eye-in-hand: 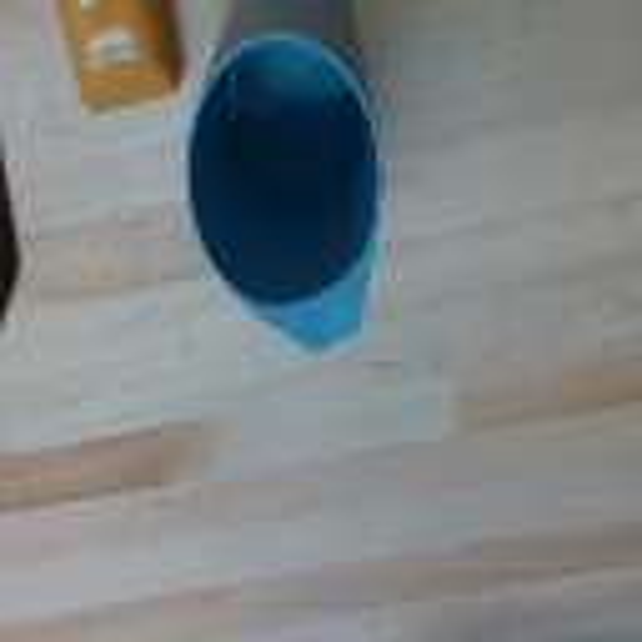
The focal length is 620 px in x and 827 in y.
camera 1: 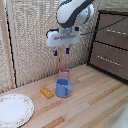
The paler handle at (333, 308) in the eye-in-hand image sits 10.5 inches from the camera.
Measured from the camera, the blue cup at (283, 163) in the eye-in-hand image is 13.5 inches away.
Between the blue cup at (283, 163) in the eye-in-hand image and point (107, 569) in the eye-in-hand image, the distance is 10.2 inches.
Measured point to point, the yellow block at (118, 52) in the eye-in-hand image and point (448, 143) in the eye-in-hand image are 6.7 inches apart.
